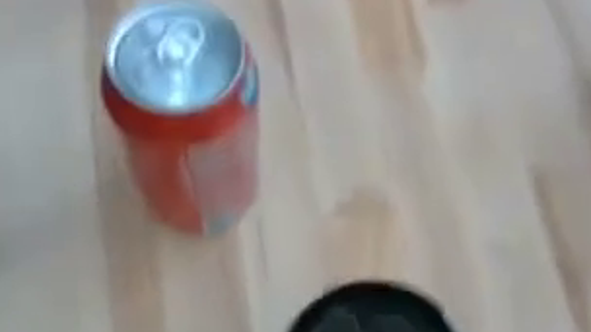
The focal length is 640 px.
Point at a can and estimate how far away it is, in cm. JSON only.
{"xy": [177, 68], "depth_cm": 24.7}
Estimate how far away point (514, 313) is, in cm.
35.1
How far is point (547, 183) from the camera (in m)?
0.381
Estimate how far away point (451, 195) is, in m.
0.373
